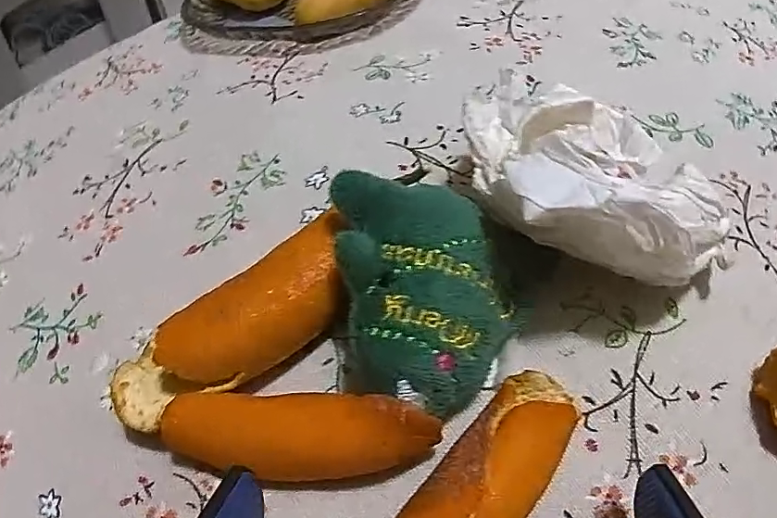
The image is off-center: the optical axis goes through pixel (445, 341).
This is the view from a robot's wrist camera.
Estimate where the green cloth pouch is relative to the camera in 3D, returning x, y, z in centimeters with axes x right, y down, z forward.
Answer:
-0.5, -0.6, 13.3
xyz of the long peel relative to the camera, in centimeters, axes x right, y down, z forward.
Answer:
1.1, 3.0, 11.8
